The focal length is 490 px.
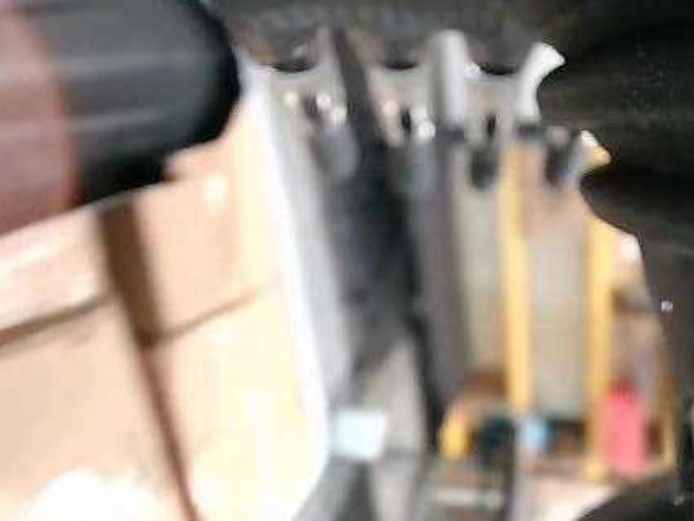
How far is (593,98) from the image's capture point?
6.3 centimetres

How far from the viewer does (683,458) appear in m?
0.08

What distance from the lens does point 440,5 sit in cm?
8.8

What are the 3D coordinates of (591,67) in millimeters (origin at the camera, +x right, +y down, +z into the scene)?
(32, -25, 62)

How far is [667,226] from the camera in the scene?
60mm

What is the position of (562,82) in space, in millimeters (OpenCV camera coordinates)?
(31, -26, 69)

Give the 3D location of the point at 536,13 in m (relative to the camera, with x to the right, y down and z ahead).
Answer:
(0.027, -0.035, 0.069)

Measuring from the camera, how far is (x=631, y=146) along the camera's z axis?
0.209 feet

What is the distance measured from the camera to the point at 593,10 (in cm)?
6.0

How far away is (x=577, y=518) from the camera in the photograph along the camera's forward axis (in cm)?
13.9

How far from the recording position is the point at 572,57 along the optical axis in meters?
0.07

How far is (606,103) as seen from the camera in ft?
0.20

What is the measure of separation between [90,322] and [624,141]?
12.88 inches
